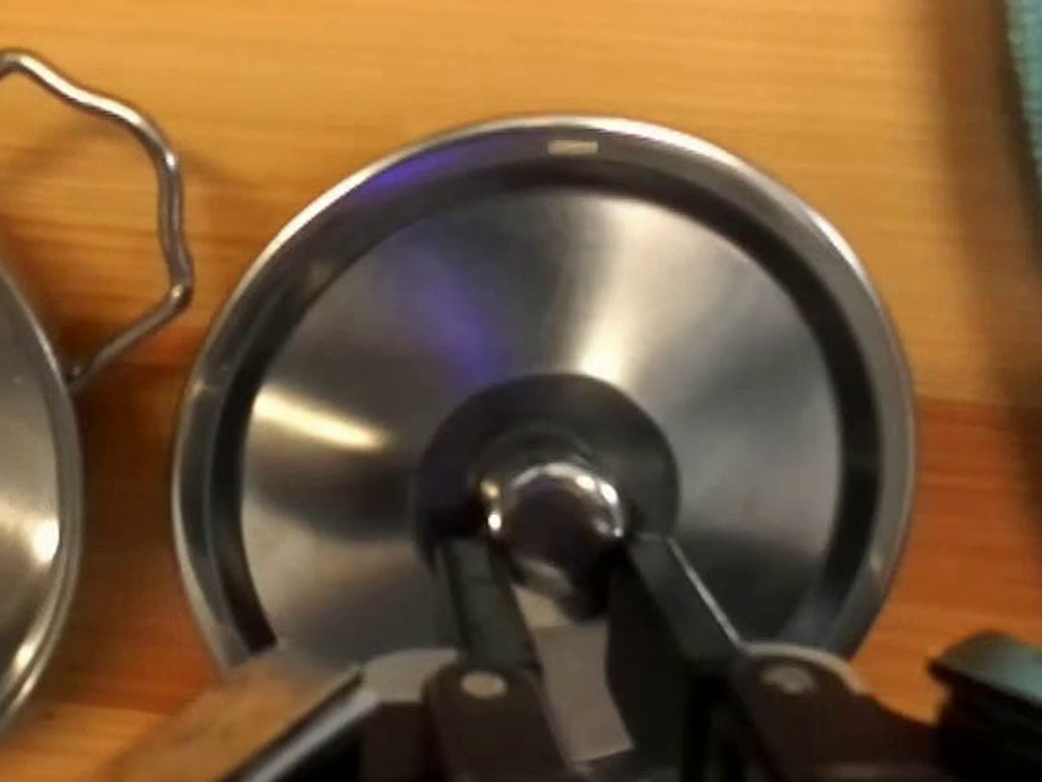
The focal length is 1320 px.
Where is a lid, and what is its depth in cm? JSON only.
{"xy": [556, 325], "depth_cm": 17.0}
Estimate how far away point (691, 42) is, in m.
0.169
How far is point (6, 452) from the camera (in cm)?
18.9
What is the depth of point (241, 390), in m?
0.175
